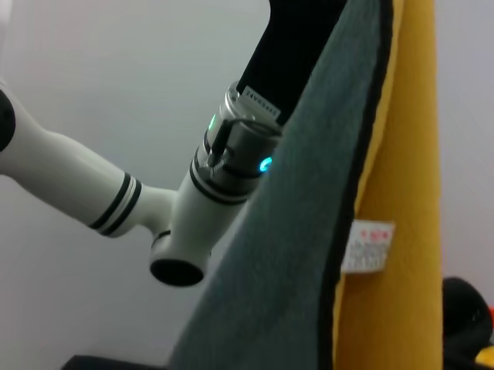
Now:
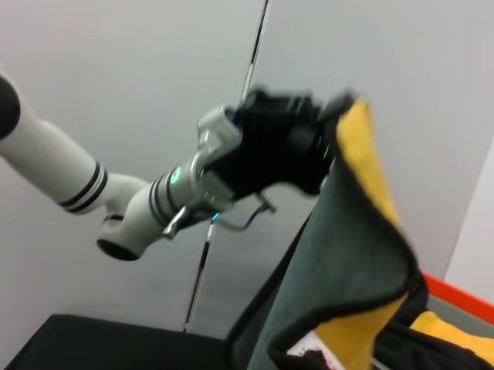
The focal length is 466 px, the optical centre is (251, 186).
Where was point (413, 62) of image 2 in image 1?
[455, 76]
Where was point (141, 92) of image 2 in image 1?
[163, 121]
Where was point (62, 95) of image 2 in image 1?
[82, 127]
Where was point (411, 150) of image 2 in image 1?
[461, 172]
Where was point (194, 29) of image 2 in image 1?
[217, 54]
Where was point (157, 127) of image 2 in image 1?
[180, 157]
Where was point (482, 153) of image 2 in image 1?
out of view
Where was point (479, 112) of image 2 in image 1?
out of view
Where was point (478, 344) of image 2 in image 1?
out of view
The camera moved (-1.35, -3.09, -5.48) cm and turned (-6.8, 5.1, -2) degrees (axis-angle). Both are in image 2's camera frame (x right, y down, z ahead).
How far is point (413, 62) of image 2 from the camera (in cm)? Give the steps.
Match in image 1: (455, 76)
Lens distortion: small
With the camera's turn undone = (455, 76) rotated by (6.8, -5.1, 2) degrees = (418, 27)
Shift in y = 27 − 62 = -35 px
Pixels from centre = 27 − 186 = -159 px
Depth = (focal length × move down − pixels from centre × move ahead) ÷ shift = (466 × (-3.09) − (-159) × (-5.48)) ÷ (-35) = (-1439.94 − 871.32) ÷ (-35) = -2311.26 ÷ (-35) = 66.0 cm
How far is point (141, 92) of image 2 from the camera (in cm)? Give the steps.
Match in image 1: (163, 121)
Lens distortion: small
With the camera's turn undone = (163, 121) rotated by (6.8, -5.1, 2) degrees = (120, 57)
Shift in y = 57 − 92 = -35 px
Pixels from centre = 57 − 186 = -129 px
Depth = (focal length × move down − pixels from centre × move ahead) ÷ shift = (466 × (-3.09) − (-129) × (-5.48)) ÷ (-35) = (-1439.94 − 706.92) ÷ (-35) = -2146.86 ÷ (-35) = 61.3 cm
